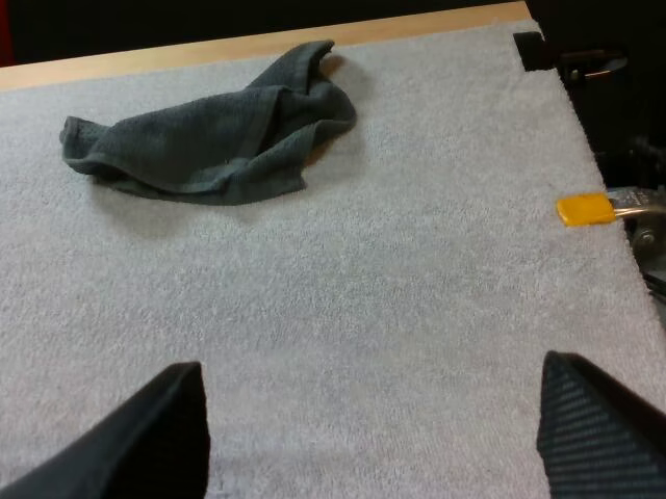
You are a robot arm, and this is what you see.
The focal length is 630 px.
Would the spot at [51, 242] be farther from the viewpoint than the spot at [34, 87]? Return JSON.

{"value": false}

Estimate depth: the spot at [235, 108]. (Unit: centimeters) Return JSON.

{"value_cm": 51.8}

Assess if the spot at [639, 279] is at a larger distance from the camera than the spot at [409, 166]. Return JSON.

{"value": false}

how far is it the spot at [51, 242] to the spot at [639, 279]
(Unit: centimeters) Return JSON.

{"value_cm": 42.3}

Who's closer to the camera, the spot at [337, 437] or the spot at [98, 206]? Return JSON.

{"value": "spot at [337, 437]"}

